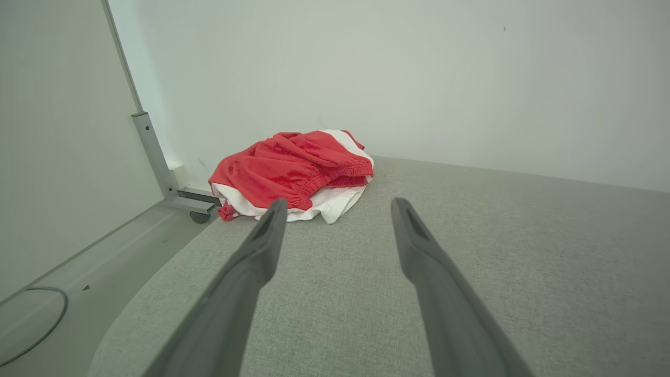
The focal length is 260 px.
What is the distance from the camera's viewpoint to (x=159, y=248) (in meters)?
0.769

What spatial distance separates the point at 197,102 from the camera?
78.1 centimetres

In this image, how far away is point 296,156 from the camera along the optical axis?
38.1 centimetres

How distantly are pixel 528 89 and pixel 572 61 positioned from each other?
8.7 cm

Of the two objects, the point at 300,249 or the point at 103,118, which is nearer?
the point at 300,249

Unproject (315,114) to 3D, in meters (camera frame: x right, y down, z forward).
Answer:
(-0.056, -0.232, 0.694)

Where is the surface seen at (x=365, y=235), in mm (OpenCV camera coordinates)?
(35, 42, 303)

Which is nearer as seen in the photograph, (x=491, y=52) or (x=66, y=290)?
(x=491, y=52)

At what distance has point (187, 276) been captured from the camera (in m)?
0.275

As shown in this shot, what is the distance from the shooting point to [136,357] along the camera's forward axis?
21.0 centimetres

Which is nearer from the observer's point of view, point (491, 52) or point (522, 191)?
point (522, 191)

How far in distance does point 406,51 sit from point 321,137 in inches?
12.35

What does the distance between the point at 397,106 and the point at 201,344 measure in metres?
0.652

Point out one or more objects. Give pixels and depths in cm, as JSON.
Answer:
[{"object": "metal post", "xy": [154, 157], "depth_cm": 78.8}, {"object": "caster", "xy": [199, 216], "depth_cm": 84.5}, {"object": "plain partition panel", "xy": [57, 130], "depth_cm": 56.4}, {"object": "floor", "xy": [108, 265], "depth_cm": 70.2}]

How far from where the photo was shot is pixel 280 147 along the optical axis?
389 mm

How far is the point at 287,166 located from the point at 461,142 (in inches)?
18.35

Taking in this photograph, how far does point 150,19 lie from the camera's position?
0.702 meters

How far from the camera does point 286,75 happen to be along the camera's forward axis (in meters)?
0.666
